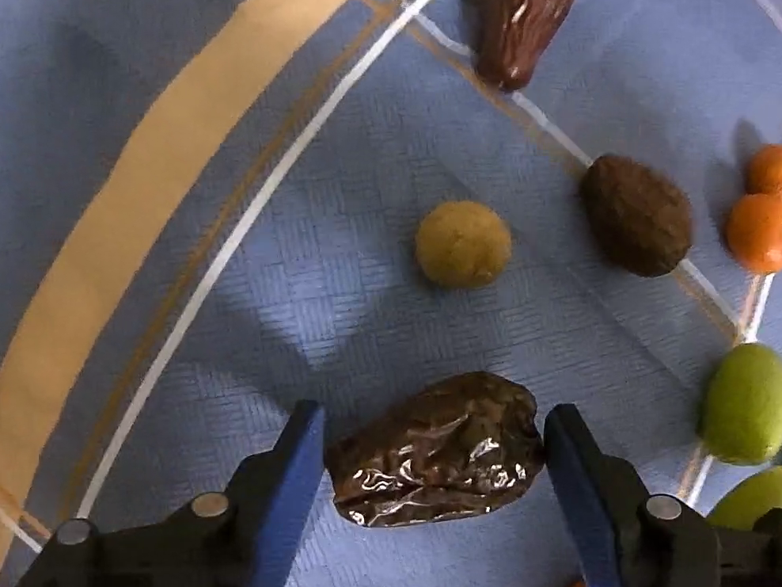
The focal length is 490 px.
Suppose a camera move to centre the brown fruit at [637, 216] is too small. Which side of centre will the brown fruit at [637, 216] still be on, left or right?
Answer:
Right.
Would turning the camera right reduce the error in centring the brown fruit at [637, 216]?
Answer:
Yes.
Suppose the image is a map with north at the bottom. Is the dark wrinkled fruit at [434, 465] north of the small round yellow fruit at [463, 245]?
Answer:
Yes.
